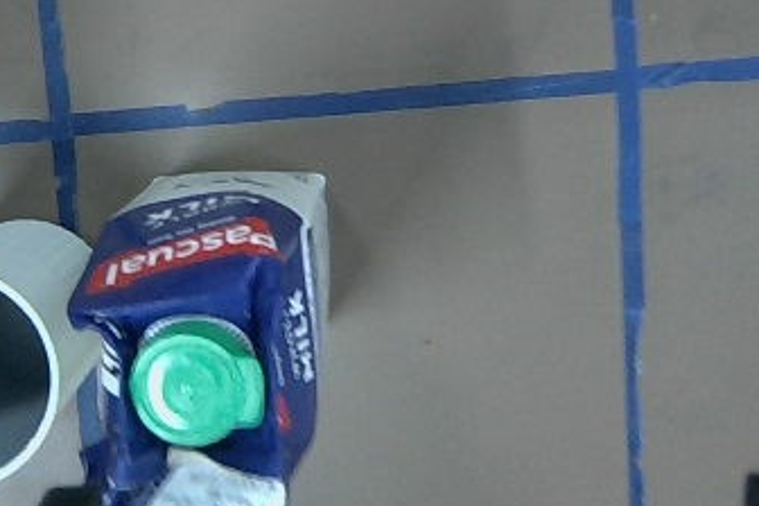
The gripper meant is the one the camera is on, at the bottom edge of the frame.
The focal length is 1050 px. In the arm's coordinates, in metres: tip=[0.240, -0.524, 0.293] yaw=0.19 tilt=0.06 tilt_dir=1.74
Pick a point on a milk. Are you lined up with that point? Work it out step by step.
Milk: pixel (204, 360)
Spot straight below the gripper: (369, 220)
Gap right in the picture ≈ -0.047 m
Gap up in the picture ≈ -0.007 m
Picture right, in the arm's axes = (cos(yaw), sin(yaw)) = (cos(0.19), sin(0.19)) = (0.982, 0.189)
Picture up, in the arm's axes = (-sin(yaw), cos(yaw)) = (-0.189, 0.982)
Move = gap right * picture right + gap up * picture up = -0.047 * (0.982, 0.189) + (-0.007) * (-0.189, 0.982) = (-0.045, -0.016) m
Target = tip + move = (0.240, -0.524) + (-0.045, -0.016) = (0.195, -0.540) m
Length of the move = sqrt((-0.045)^2 + (-0.016)^2) = 0.048 m
Lined up (within 0.02 m)? 0.048 >= 0.02, so no
